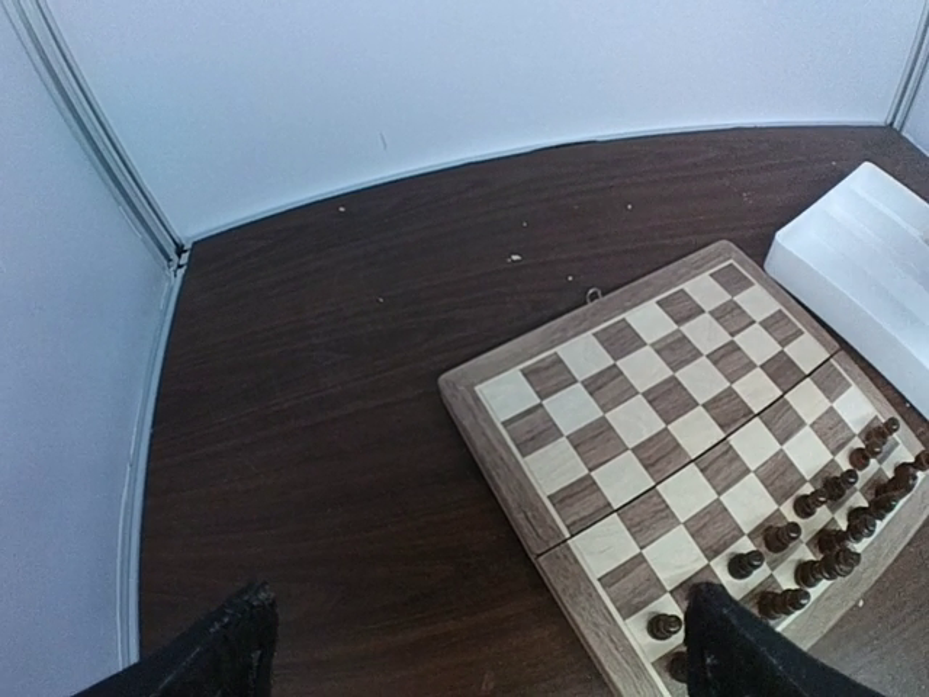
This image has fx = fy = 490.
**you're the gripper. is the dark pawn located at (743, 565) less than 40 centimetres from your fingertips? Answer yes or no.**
Yes.

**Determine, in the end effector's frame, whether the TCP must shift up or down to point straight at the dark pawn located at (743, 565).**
Down.

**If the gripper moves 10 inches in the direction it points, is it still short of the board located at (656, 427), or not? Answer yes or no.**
No.

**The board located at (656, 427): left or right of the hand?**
right

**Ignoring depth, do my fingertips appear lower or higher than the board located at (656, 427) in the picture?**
Lower.

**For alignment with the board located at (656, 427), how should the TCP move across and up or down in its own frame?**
11.4 centimetres right, 7.7 centimetres down.

